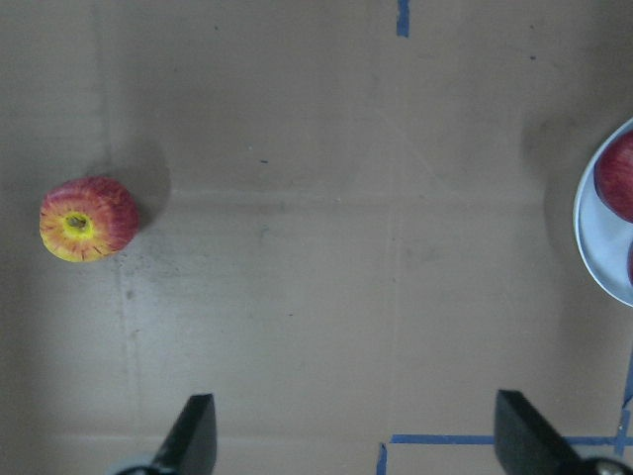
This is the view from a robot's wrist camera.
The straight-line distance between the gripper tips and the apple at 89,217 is 11 inches.
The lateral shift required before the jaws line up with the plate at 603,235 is 9 inches to the right.
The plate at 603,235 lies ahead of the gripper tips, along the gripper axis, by 10 inches.
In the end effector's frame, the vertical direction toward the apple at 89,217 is up.
